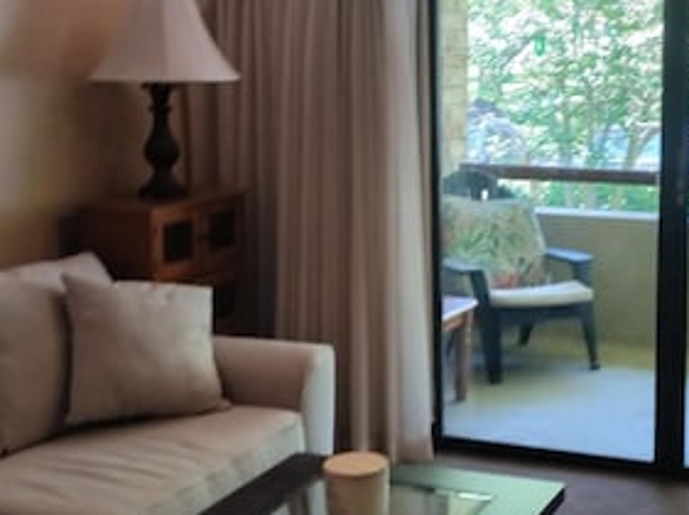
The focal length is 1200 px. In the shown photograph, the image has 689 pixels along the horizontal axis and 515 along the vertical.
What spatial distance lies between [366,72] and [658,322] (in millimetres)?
1374

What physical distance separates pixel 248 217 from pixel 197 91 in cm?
51

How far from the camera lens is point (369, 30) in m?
4.27

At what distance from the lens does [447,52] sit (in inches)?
174

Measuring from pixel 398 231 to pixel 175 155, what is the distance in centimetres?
82

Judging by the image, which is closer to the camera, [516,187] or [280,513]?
[280,513]

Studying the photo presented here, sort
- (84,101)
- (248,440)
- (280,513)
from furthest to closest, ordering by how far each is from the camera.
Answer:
(84,101) → (248,440) → (280,513)

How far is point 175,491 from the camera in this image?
3.10m

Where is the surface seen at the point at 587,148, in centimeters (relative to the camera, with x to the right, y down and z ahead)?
(87, -39, 422)

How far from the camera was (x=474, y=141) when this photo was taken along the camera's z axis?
4.44m

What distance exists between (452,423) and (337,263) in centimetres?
79

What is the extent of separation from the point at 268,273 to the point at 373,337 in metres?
0.49

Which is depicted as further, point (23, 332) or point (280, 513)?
point (23, 332)

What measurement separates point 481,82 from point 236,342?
1361 millimetres

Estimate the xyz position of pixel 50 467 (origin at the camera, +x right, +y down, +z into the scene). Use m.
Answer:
(-0.75, 0.54, 3.24)

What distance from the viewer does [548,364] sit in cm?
453

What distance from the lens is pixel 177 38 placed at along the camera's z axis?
3946mm

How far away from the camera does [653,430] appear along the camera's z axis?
4.31 m

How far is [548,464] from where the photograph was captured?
4.42 m

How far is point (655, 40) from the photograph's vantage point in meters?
4.04

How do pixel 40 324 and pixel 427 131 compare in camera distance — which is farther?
pixel 427 131

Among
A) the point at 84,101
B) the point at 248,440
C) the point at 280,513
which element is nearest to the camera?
the point at 280,513

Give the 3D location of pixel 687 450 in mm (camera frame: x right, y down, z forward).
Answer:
(1235, 697, 4239)
